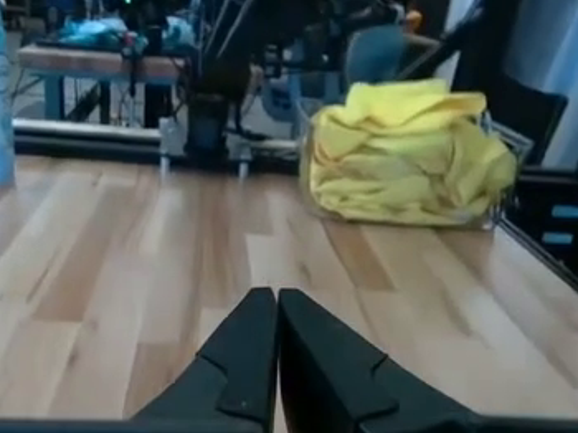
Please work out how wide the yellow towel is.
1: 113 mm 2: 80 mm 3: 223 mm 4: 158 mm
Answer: 3
